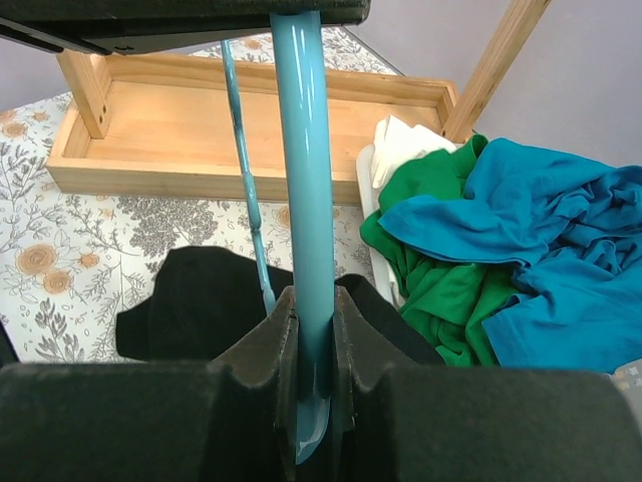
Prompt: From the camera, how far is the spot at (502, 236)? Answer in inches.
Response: 13 inches

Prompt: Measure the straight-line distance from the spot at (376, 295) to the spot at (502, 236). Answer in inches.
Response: 7 inches

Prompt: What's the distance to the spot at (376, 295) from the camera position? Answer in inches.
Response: 9 inches

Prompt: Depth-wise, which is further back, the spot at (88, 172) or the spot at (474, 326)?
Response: The spot at (88, 172)

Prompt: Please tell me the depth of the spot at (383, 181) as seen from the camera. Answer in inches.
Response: 18 inches

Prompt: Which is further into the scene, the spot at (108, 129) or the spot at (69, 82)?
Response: The spot at (108, 129)

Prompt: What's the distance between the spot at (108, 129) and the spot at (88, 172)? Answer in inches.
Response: 5 inches

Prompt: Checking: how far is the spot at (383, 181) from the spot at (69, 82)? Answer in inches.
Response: 16 inches

